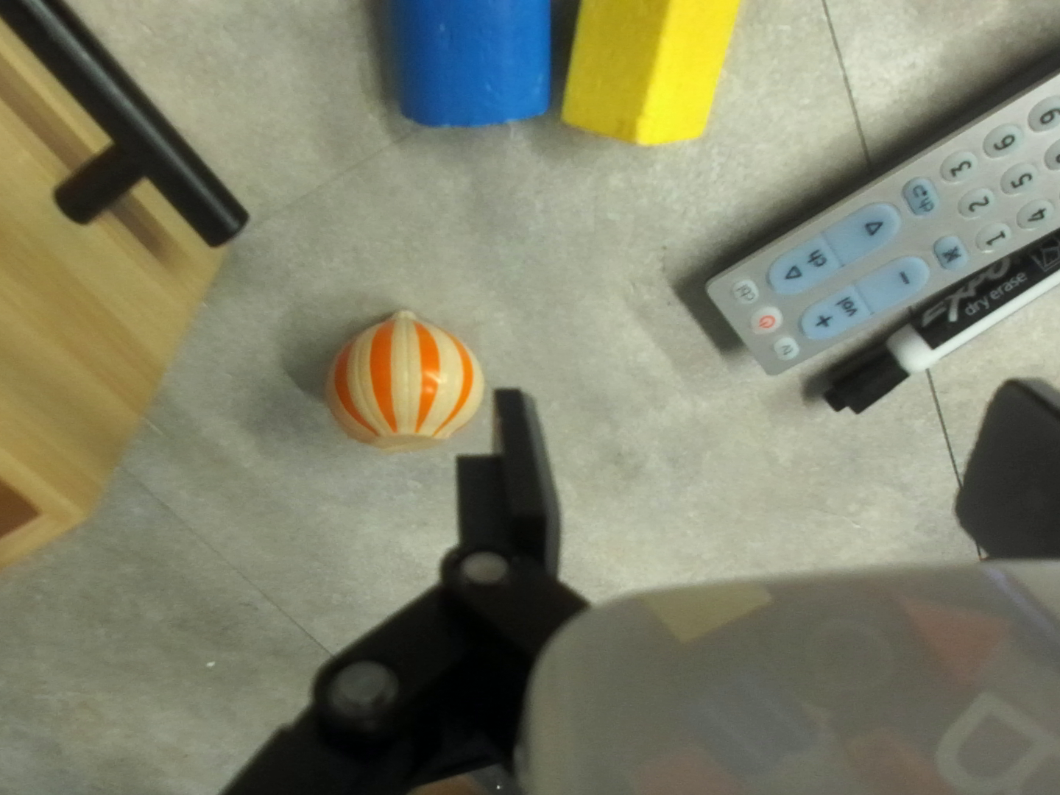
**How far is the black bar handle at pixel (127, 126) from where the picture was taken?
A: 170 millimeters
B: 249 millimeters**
A: 170 millimeters

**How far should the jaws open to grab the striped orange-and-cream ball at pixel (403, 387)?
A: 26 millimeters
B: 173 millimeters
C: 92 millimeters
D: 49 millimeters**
D: 49 millimeters

